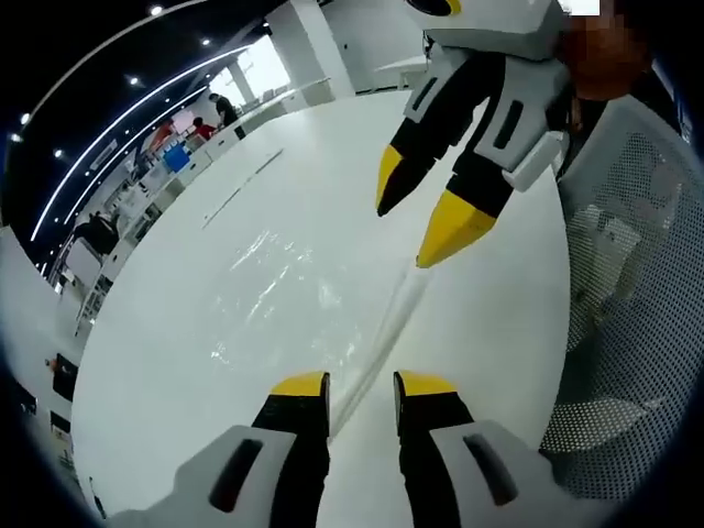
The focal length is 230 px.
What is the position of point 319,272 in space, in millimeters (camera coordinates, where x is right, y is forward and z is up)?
(-39, 237, -7)

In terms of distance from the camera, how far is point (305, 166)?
426 millimetres

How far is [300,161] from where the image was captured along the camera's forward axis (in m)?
0.454

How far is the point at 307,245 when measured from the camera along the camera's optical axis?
26.8 centimetres

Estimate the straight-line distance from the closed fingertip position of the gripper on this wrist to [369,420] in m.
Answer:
0.061

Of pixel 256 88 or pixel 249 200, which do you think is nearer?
pixel 249 200

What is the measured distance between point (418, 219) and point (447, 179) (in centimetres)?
8.4

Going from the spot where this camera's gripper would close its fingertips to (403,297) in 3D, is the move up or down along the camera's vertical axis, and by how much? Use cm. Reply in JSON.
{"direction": "up", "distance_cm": 2.3}

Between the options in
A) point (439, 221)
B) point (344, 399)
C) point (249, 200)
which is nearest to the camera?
point (439, 221)

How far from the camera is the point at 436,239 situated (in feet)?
0.397

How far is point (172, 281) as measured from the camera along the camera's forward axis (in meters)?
0.340

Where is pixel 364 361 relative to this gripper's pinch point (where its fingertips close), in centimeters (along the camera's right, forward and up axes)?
(0.8, 4.3, -2.3)

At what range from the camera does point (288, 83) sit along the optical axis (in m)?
3.555

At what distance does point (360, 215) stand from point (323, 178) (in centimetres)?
13.5

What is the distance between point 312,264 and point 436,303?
134 millimetres

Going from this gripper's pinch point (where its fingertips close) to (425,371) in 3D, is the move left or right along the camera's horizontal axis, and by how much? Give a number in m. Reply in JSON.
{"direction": "right", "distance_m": 0.051}

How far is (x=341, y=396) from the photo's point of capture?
0.154m

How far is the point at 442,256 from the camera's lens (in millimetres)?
125

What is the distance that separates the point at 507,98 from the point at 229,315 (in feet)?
1.010

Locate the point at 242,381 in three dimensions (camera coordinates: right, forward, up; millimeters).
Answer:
(-109, 182, -110)

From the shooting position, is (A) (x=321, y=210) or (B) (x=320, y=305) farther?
(A) (x=321, y=210)

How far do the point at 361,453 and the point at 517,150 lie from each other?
0.198 metres

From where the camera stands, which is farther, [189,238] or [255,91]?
[255,91]

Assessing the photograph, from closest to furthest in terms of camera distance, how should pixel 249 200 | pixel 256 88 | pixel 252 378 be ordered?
pixel 252 378, pixel 249 200, pixel 256 88

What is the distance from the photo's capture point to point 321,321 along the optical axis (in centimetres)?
20.0

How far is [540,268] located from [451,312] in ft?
0.320

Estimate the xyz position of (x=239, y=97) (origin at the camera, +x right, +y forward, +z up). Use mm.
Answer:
(-2873, 3997, 4077)
